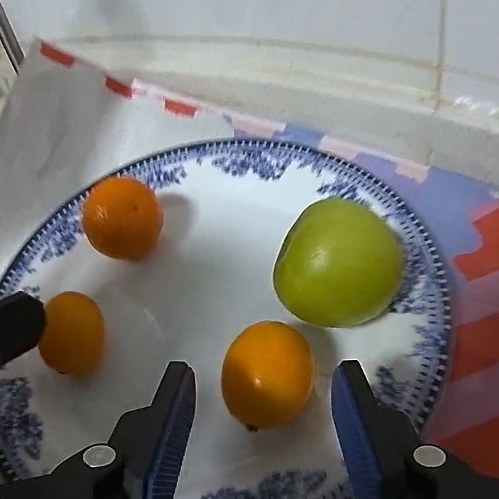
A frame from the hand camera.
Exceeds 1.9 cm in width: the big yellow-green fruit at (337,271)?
Yes.
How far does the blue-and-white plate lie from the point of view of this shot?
About 13.2 cm.
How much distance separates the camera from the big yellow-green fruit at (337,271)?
About 14.7 cm.
